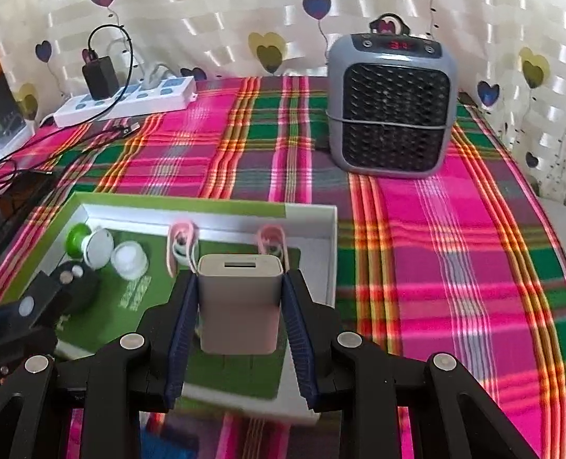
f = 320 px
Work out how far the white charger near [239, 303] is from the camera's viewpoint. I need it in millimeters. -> Its depth is about 119 millimeters.
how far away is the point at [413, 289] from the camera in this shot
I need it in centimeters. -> I'd estimate 22 centimeters.
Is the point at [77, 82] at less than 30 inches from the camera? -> Yep.
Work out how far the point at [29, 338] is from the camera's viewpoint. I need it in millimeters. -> 121 millimeters, roughly.
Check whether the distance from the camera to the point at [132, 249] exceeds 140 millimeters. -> Yep.
